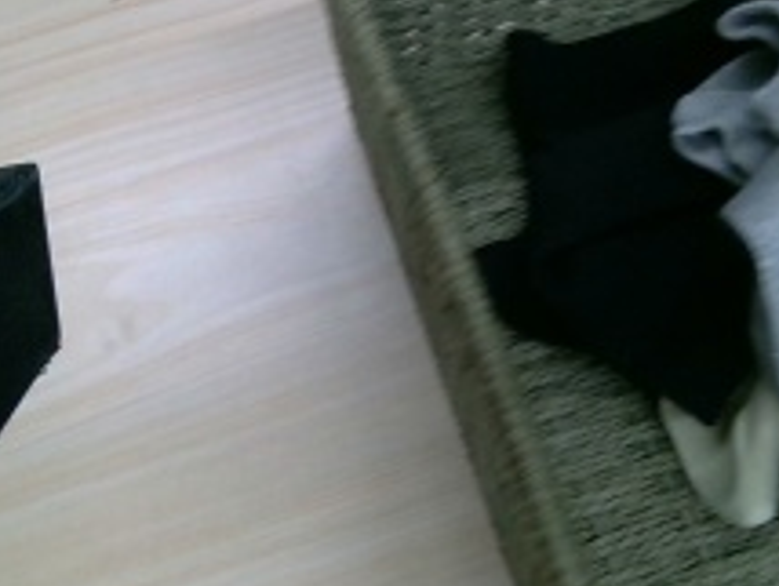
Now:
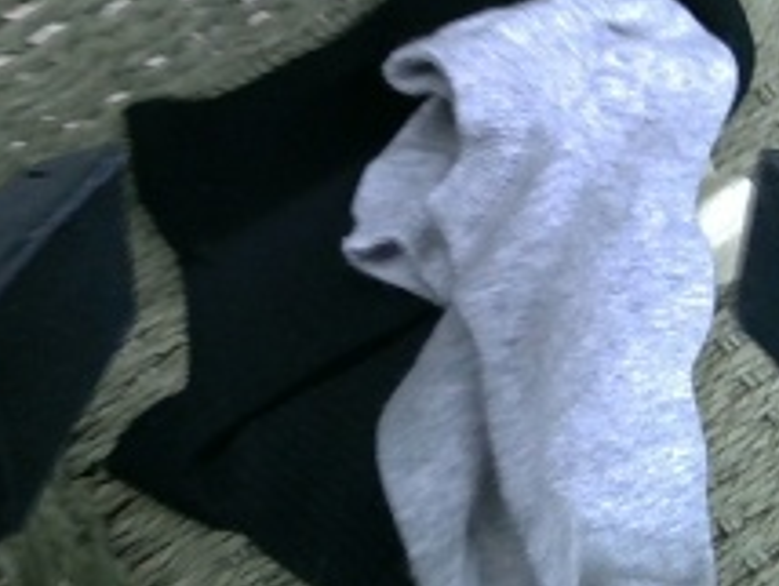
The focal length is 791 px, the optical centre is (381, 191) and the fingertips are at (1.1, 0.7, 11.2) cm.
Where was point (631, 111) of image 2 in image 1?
out of view
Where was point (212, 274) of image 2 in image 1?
[552, 157]
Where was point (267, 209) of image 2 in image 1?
[595, 121]
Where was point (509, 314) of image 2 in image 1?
out of view
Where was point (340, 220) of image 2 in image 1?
[658, 128]
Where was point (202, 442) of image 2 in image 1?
[551, 250]
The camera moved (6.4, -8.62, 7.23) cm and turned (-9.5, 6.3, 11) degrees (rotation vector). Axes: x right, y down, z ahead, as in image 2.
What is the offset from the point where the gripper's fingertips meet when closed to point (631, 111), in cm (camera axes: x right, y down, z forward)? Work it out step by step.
In image 1: out of view, so can't triangulate
Estimated depth: about 15.7 cm
Right of the camera = (x - centre x) * depth / focal length = (631 - 381) * 15.7 / 791 = 5.0 cm
Down from the camera = (y - centre y) * depth / focal length = (111 - 191) * 15.7 / 791 = -1.6 cm
Offset = (right, down, depth) - fingertips = (5.0, -1.6, 15.7) - (1.1, 0.7, 11.2) = (3.9, -2.3, 4.5) cm
Between the fingers? no
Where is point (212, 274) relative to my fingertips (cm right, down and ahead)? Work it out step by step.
In image 1: (552, 157)
Lens distortion: small
Without the rotation = (552, 157) rotated by (9.5, -6.3, -11) degrees = (444, 2)
Disparity in y = 2 - 274 = -272 px
Pixels from centre = 2 - 191 = -189 px
Depth = (focal length * move down - pixels from centre * move ahead) / disparity = (791 * (-8.62) - (-189) * 7.23) / (-272) = (-6818.42 - (-1366.47)) / (-272) = -5451.95 / (-272) = 20.0 cm
Right of the camera = (x - centre x) * depth / focal length = (212 - 381) * 20.0 / 791 = -4.3 cm
Down from the camera = (y - centre y) * depth / focal length = (274 - 191) * 20.0 / 791 = 2.1 cm
Offset = (right, down, depth) - fingertips = (-4.3, 2.1, 20.0) - (1.1, 0.7, 11.2) = (-5.4, 1.4, 8.8) cm
Between the fingers? no
